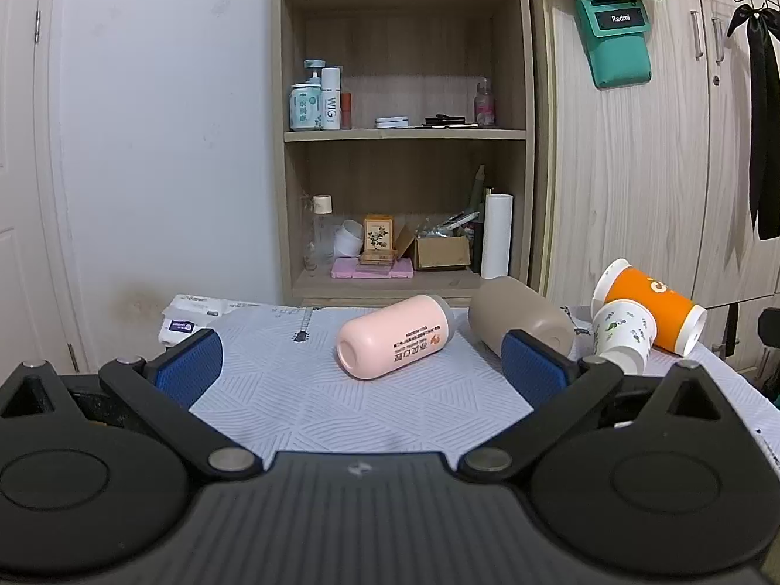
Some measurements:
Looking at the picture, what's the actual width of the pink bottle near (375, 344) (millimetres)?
Around 58 mm across.
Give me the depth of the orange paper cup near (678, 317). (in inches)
14.9 in, roughly.
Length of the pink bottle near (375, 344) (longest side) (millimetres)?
around 122 mm
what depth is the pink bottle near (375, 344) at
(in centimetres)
Estimated at 38.5 cm.
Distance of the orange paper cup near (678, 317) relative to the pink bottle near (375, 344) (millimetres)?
They're about 335 mm apart.
